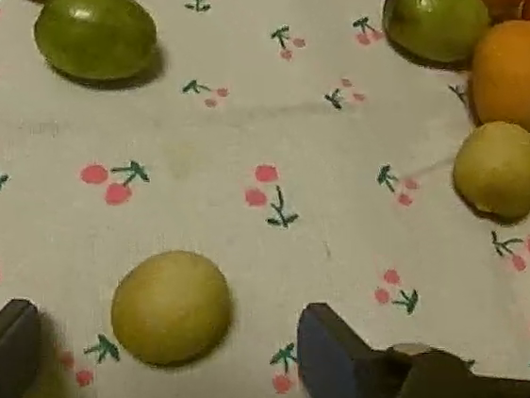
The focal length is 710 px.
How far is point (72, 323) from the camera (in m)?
0.163
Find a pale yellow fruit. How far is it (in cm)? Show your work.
Pixel: (171, 307)
Edges: (115, 338), (228, 282)
Size in pixels = sqrt((228 - 115)^2 + (338 - 282)^2) = 126 px
True size ≈ 2.8 cm
Depth = focal length * true size / size in pixels = 710 * 2.8 / 126 = 15.8 cm
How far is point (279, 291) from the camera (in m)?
0.172
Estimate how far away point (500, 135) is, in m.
0.180
